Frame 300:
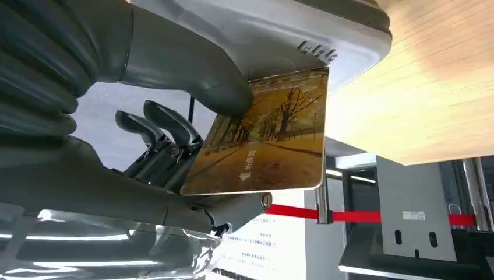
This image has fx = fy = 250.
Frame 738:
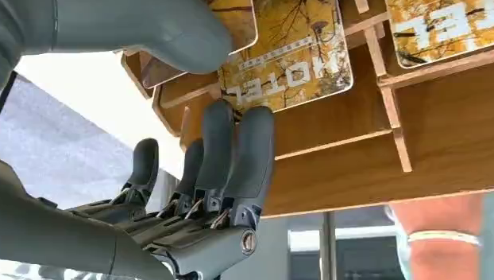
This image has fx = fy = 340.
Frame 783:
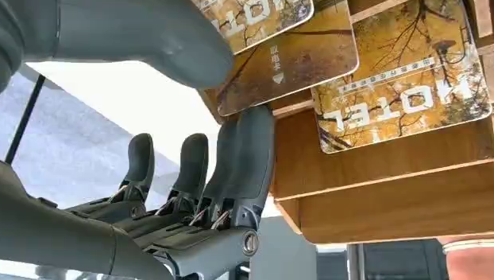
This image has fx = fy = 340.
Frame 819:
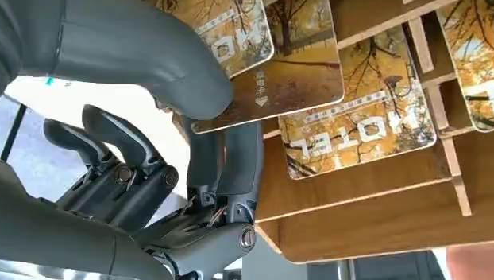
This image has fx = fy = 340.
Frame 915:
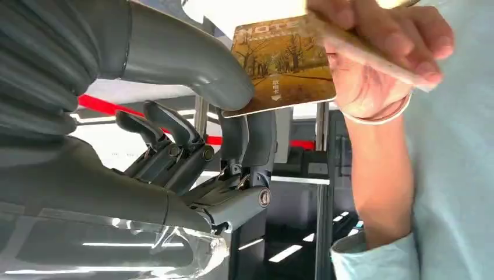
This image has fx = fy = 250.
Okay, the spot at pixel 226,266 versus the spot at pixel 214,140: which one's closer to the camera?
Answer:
The spot at pixel 214,140
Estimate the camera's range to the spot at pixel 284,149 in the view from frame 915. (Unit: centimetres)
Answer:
~102.3 centimetres
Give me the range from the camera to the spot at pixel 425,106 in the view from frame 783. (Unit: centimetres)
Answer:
~12.2 centimetres
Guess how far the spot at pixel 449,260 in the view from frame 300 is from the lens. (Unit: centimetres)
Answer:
~81.5 centimetres
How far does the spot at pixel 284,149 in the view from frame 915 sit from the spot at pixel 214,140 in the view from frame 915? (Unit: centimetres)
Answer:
~54.6 centimetres
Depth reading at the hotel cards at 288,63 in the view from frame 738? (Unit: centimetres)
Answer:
~13.9 centimetres
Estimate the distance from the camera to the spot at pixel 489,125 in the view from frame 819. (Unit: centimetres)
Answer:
~11.8 centimetres
